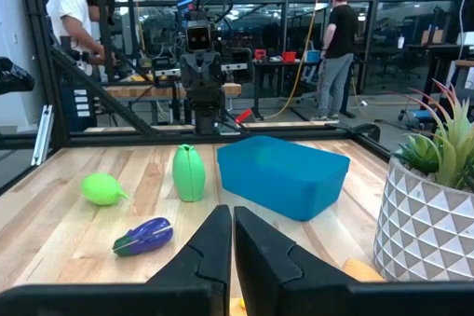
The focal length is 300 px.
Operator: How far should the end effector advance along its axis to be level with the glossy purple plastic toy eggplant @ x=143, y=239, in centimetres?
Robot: 21.2 cm
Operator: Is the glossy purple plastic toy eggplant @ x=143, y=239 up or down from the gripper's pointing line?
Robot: down
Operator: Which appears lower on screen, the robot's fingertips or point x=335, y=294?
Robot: point x=335, y=294
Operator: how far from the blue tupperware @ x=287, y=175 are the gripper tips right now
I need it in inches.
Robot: 12.8 in
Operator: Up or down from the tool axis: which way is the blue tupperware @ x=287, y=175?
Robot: down
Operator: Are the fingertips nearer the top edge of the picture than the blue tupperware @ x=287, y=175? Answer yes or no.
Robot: no
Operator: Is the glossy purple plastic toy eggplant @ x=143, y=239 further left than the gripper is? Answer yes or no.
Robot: yes
